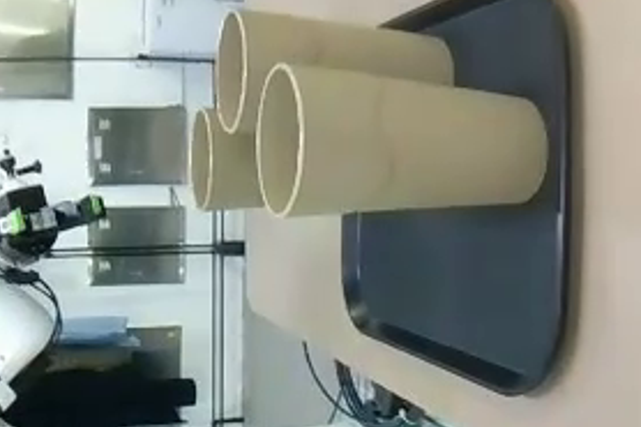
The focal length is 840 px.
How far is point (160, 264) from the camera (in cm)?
425.6
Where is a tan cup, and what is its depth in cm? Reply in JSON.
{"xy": [353, 141], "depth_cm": 42.1}
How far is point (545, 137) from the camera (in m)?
0.45
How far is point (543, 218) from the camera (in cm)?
46.2
